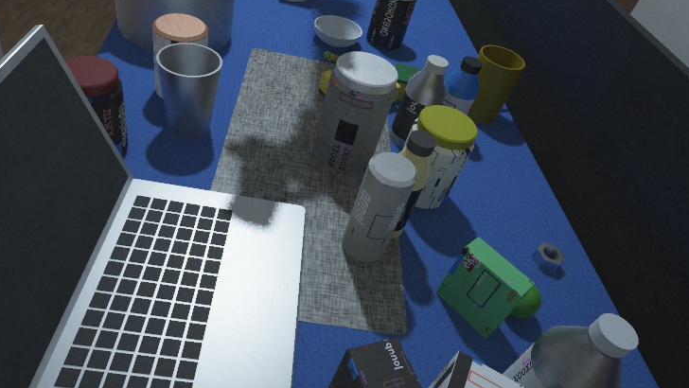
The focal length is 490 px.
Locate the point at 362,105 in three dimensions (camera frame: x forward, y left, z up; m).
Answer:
(0.609, -0.023, 0.110)

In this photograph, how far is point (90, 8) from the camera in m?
2.472

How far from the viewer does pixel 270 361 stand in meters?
0.459

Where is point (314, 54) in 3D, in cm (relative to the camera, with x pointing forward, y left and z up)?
(90.5, 5.6, 26.0)

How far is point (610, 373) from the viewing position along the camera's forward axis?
0.384 metres

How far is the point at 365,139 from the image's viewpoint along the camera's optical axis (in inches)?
25.64

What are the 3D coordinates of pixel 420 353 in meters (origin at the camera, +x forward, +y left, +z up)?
(0.517, -0.079, -0.166)

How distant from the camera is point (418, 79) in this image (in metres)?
0.696

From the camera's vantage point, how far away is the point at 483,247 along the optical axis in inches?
20.70

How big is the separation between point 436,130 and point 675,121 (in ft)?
1.093

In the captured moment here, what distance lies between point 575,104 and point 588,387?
0.602 m

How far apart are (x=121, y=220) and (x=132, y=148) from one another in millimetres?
137

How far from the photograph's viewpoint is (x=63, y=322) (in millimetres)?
434

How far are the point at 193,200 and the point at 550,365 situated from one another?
40.6 centimetres

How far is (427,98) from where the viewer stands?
696 mm

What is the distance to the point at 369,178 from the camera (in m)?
0.505
